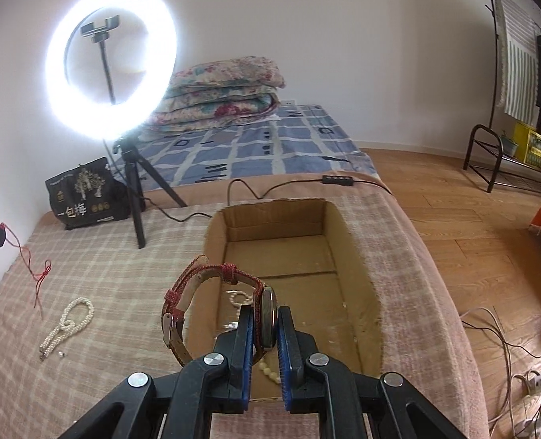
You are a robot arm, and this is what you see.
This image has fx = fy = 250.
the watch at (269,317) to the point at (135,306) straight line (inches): 11.0
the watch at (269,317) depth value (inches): 4.1
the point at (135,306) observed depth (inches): 11.5
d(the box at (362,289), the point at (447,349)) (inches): 5.2
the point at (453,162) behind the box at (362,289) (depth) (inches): 47.4
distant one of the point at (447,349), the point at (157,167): point at (157,167)
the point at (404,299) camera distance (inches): 10.4
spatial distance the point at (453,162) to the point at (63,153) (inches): 115.6
